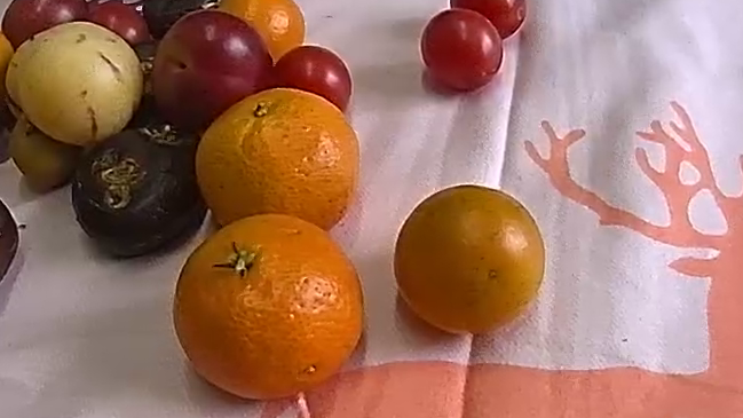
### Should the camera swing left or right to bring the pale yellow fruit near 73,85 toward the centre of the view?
left

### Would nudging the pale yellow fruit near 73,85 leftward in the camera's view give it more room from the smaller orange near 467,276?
yes

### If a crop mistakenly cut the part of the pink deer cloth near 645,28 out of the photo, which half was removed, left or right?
right

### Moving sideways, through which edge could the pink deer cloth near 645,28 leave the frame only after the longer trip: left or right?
left

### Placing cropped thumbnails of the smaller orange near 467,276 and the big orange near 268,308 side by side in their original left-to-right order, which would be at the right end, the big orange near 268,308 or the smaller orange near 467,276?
the smaller orange

